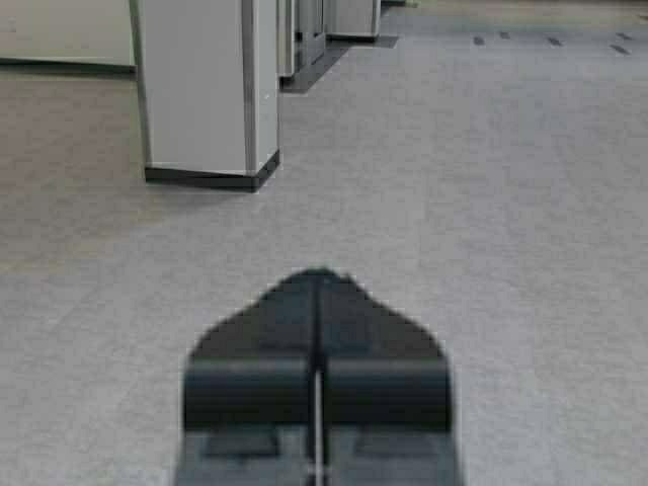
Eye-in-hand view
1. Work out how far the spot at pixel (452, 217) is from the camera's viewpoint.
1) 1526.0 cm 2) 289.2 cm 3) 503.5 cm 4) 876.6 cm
2
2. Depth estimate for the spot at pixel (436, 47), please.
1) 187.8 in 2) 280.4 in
2
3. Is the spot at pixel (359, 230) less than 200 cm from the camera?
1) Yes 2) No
2
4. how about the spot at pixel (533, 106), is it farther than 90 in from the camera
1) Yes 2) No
1
